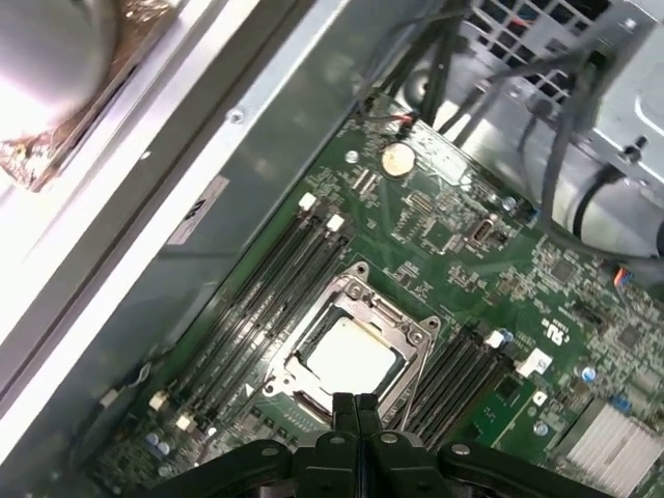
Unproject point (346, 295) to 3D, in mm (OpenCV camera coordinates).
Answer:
(10, 25, 248)

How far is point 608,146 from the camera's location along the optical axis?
0.17 metres

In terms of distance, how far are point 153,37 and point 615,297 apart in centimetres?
34.5

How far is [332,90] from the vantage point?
0.19 metres

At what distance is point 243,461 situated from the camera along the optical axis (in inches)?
3.97

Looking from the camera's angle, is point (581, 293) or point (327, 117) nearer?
point (327, 117)

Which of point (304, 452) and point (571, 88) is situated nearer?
point (304, 452)

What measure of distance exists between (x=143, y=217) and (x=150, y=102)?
0.21 metres

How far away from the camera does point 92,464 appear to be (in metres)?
0.26

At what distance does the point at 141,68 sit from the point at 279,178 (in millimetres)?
149

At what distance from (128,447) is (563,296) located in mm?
289

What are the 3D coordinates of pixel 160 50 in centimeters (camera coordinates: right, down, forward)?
(-11.7, -14.0, 28.1)

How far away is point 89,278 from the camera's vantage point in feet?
0.35

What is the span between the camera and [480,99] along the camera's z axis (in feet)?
0.88

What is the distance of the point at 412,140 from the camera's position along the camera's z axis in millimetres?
254

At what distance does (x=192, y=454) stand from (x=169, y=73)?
253mm

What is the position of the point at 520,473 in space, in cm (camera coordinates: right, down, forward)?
(4.5, 5.2, 9.6)

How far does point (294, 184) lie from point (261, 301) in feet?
0.24

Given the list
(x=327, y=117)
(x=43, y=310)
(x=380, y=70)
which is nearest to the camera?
(x=43, y=310)

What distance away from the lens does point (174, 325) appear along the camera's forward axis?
241mm

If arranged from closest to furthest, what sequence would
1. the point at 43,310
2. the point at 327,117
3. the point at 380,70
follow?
the point at 43,310, the point at 327,117, the point at 380,70

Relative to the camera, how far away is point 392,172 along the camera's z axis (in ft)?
0.82

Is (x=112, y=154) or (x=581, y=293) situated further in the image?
(x=112, y=154)
